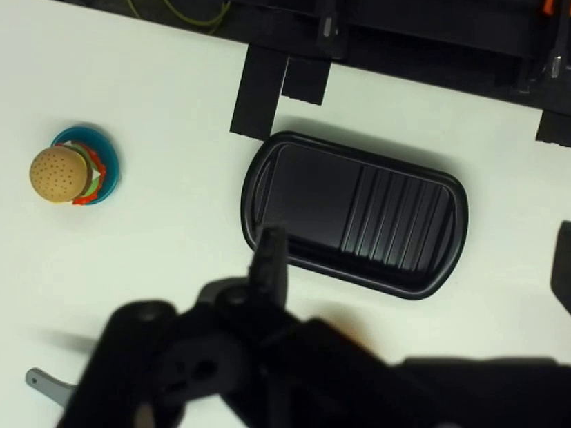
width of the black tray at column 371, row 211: 15.1 cm
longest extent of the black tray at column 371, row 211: 26.0 cm
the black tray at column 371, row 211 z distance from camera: 59.6 cm
